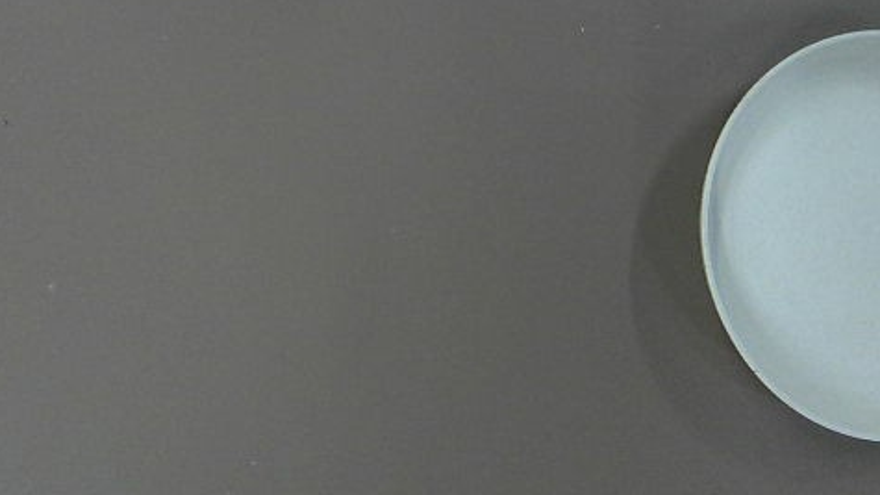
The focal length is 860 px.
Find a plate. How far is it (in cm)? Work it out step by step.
Position in the image: (836, 190)
Edges: (835, 38), (835, 429)
Span in the image = 429 − 38 = 391 px
Physical span ≈ 18.8 cm
Distance = focal length × physical span ÷ span in the image = 860 × 18.8 ÷ 391 = 41.4 cm
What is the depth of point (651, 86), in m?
0.433
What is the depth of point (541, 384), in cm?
41.2
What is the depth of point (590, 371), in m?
0.417
